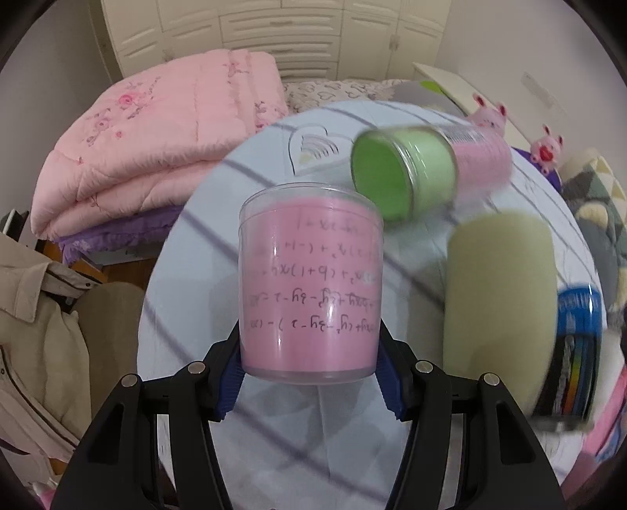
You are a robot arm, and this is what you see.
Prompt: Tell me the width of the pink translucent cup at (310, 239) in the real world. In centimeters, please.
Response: 5

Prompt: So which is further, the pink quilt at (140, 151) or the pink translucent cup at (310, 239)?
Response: pink quilt

